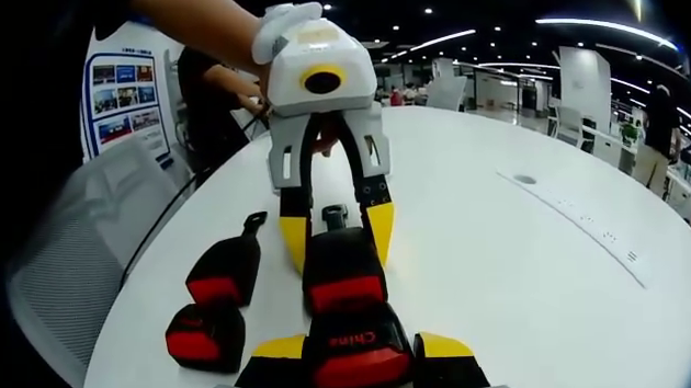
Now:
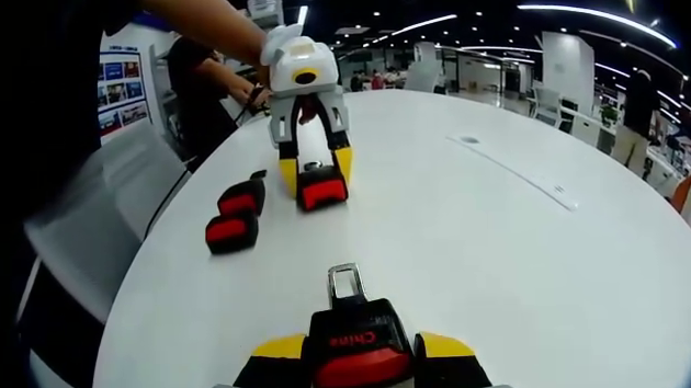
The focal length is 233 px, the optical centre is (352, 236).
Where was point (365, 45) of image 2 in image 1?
[384, 60]
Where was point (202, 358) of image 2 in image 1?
out of view
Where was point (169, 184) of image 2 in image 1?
[158, 212]
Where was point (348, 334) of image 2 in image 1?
on the gripper
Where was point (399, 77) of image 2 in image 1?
[418, 93]
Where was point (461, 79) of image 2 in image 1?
[478, 96]
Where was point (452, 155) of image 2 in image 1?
[509, 199]
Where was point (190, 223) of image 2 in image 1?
[168, 280]
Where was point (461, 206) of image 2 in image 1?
[542, 297]
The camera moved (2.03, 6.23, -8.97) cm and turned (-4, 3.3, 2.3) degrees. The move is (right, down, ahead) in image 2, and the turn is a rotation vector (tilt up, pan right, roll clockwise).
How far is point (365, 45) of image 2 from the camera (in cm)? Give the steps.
Same point in image 1: (384, 60)
Lens distortion: too large to triangulate
Depth: about 436.7 cm
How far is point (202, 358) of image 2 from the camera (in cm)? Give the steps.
Same point in image 1: out of view, so can't triangulate
Depth: about 11.9 cm
